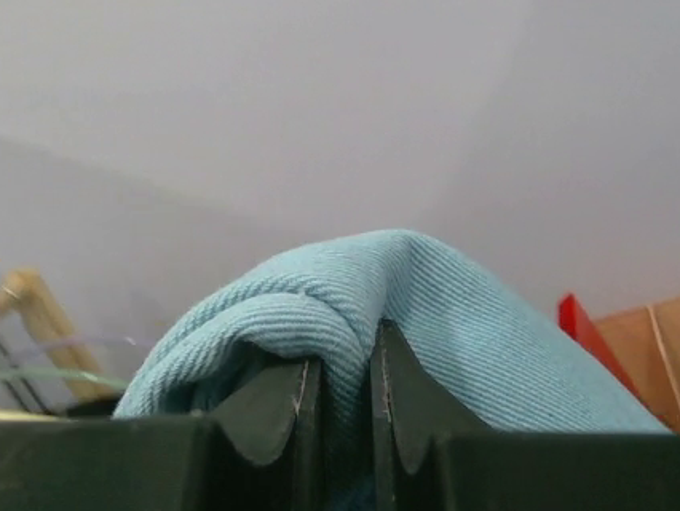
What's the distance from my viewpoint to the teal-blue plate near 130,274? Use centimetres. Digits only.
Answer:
No teal-blue plate in view
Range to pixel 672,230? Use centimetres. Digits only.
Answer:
62.9
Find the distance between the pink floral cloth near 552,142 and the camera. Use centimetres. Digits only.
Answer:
No pink floral cloth in this image
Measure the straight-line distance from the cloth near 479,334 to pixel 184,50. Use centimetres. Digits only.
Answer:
63.5
